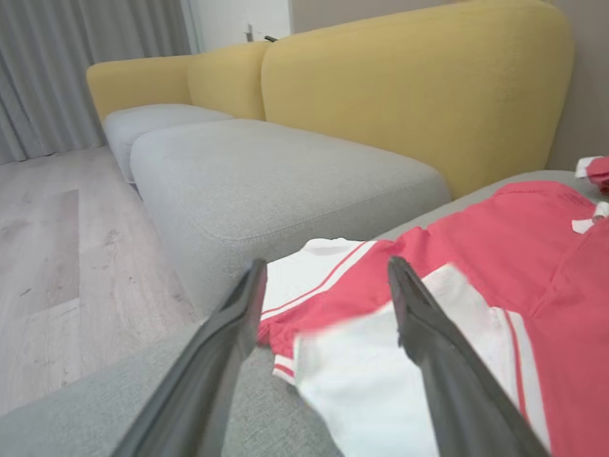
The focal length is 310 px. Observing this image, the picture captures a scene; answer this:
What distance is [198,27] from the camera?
2612 millimetres

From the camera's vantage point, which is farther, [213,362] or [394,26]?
[394,26]

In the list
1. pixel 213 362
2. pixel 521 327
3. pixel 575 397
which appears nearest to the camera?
pixel 213 362

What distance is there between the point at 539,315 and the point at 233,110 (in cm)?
173.1

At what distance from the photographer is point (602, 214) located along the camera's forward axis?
283 mm

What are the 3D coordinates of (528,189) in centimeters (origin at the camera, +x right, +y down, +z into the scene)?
(28.8, -5.1, 37.8)

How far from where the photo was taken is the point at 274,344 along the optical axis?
0.683ft

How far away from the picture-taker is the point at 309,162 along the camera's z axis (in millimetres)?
667

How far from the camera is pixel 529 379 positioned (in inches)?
5.76

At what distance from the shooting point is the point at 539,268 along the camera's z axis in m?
0.25

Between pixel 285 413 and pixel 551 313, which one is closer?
pixel 285 413

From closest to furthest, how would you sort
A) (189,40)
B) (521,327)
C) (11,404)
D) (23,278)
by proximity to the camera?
1. (521,327)
2. (11,404)
3. (23,278)
4. (189,40)

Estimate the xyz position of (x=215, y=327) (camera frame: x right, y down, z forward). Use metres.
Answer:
(-0.022, 0.024, 0.075)

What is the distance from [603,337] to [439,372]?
0.595 feet

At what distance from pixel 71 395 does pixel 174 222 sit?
0.44m

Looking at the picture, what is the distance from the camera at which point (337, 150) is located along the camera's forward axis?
29.65 inches

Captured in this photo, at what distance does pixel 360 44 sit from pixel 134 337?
971 mm

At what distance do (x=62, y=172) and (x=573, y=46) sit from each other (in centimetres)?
267.9

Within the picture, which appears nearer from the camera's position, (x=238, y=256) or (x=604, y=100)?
(x=238, y=256)

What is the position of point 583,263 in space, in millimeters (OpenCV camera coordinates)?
(230, 29, 234)

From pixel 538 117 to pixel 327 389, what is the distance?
2.579 ft

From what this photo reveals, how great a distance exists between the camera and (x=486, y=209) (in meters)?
0.37

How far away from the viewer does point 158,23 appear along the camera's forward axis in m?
2.80
